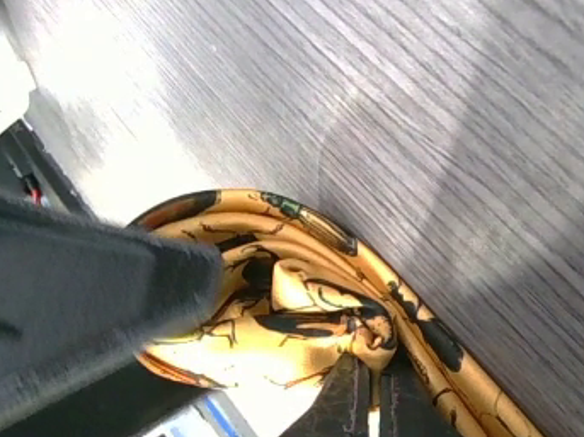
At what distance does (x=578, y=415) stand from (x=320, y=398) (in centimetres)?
4.3

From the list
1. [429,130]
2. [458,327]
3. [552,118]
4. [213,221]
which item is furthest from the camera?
[213,221]

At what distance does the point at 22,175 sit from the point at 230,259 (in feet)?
1.26

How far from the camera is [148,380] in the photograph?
0.573ft

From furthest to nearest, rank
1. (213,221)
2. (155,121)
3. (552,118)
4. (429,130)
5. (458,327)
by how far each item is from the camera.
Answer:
(155,121) > (213,221) > (458,327) > (429,130) > (552,118)

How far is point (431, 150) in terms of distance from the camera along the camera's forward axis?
105 millimetres

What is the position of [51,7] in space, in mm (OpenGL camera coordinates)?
(-85, 75, -265)

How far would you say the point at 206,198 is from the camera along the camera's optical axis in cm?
16.3

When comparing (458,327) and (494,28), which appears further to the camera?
(458,327)

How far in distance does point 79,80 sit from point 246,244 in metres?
0.16

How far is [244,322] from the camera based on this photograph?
146 millimetres

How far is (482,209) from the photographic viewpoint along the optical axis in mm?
101

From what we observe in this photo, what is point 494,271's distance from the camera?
4.13 inches

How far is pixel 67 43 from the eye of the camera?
273mm

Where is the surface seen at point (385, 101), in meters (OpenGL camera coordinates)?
(0.015, 0.019, -0.110)

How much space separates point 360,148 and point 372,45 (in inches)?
0.89

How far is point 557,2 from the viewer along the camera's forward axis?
0.07 m

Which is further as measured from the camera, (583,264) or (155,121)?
(155,121)

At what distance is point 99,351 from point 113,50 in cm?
13.3

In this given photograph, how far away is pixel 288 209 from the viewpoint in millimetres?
151

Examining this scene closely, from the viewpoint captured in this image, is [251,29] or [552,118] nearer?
[552,118]

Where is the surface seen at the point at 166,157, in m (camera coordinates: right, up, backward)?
(-0.041, 0.020, -0.236)
